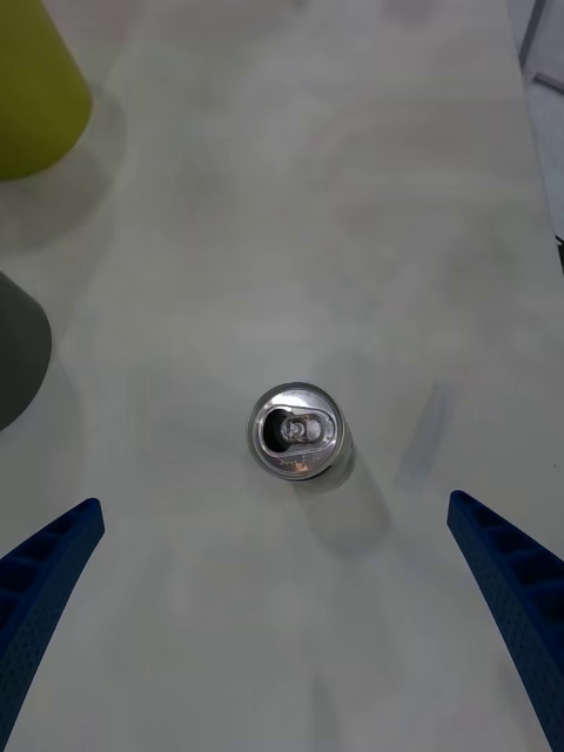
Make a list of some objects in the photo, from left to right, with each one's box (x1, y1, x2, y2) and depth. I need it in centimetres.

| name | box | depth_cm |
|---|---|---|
| yellow-green cup | [0, 0, 92, 180] | 44.0 |
| silver soda can | [247, 382, 355, 490] | 24.0 |

